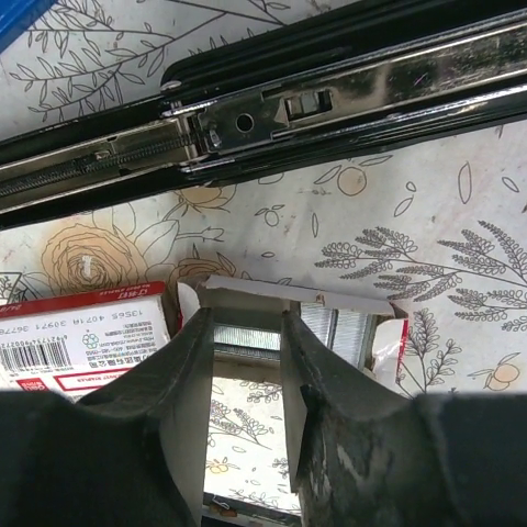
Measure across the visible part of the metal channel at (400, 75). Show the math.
Physical size ≈ 1.0 cm
Endpoints: (396, 57), (408, 102)
Size in the image = √((408 - 396)² + (102 - 57)²) = 47 px
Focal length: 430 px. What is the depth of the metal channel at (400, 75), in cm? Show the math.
Distance = focal length · physical size / size in the image = 430 · 1.0 / 47 = 9.1 cm
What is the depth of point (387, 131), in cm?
11.8
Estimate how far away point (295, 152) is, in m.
0.120
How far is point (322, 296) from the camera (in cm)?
15.1
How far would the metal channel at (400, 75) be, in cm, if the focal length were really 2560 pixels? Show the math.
Distance = focal length · physical size / size in the image = 2560 · 1.0 / 47 = 54.5 cm
